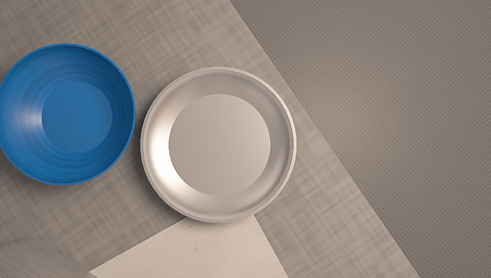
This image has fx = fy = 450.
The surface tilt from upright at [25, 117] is 49 degrees.
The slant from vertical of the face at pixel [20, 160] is 32 degrees.
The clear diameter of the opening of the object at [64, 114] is 12.8 cm.
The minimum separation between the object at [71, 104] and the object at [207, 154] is 1.0 cm.
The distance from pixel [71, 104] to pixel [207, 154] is 14.5 cm.
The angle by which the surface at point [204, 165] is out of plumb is 90 degrees.
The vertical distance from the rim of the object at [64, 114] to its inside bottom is 3.1 cm.
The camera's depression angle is 88 degrees.
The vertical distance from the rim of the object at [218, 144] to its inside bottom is 1.6 cm.
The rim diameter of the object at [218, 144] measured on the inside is 14.3 cm.
